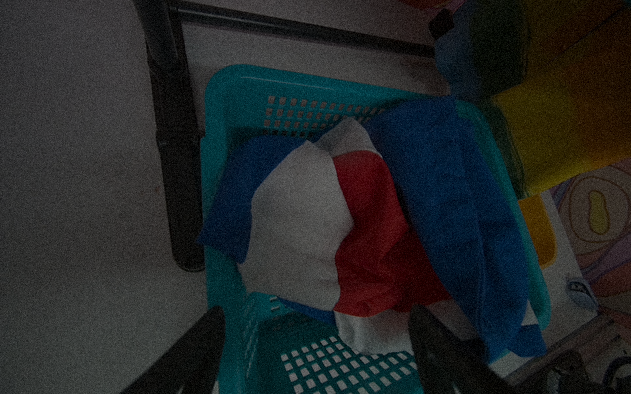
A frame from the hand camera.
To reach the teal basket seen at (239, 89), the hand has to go left.
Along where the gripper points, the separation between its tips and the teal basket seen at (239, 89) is 13.8 cm.
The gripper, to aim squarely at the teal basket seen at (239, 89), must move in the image up.
